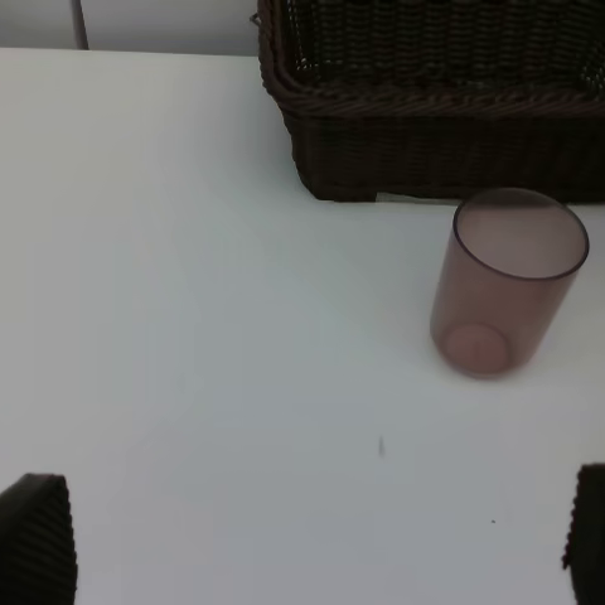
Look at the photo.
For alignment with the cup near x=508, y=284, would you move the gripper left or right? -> Right.
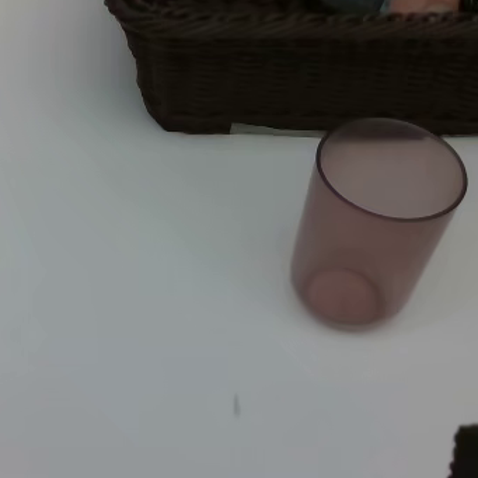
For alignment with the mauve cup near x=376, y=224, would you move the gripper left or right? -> Right.
